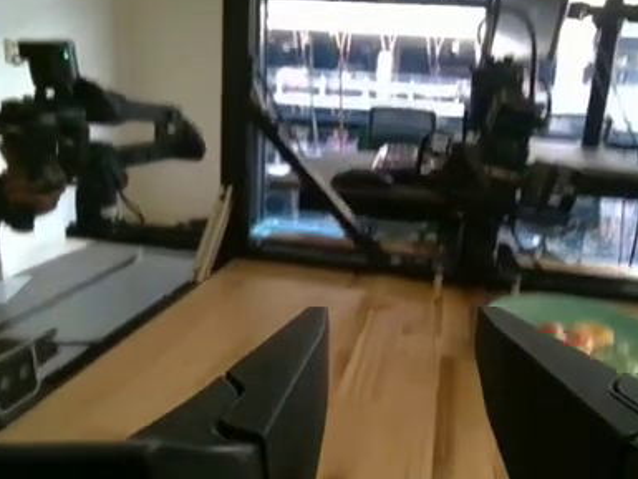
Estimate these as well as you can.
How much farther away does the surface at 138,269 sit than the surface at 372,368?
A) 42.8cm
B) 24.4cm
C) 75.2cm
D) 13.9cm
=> B
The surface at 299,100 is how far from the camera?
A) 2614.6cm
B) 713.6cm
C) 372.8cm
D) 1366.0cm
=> C
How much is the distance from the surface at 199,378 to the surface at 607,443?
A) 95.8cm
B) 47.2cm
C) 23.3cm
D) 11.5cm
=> B
